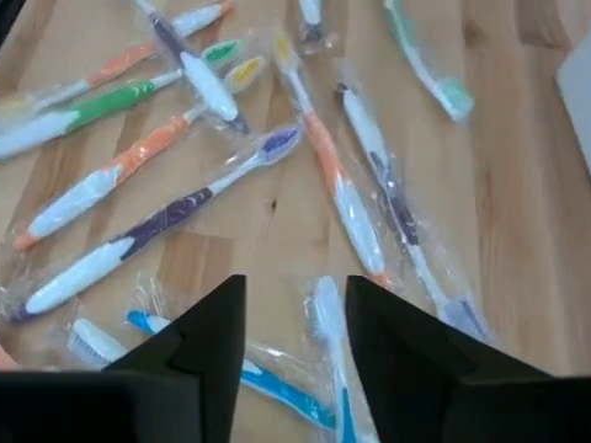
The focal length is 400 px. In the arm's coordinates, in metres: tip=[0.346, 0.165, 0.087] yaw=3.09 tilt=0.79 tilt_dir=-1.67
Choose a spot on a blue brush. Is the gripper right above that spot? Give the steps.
Blue brush: pixel (277, 384)
Where the gripper would land: (269, 342)
Error right in the image ≈ 0.003 m
Error up in the image ≈ -0.019 m
Image right, in the arm's axes = (cos(yaw), sin(yaw)) = (cos(3.09), sin(3.09)) = (-0.999, 0.052)
Image up, in the arm's axes = (-sin(yaw), cos(yaw)) = (-0.052, -0.999)
Move = error right × image right + error up × image up = 0.003 × (-0.999, 0.052) + (-0.019) × (-0.052, -0.999) = (-0.002, 0.019) m
Goal = tip + move = (0.346, 0.165) + (-0.002, 0.019) = (0.344, 0.184) m
Distance to move = √((-0.002)² + 0.019²) = 0.019 m
Lined up (within 0.02 m)? 0.019 < 0.02, so yes
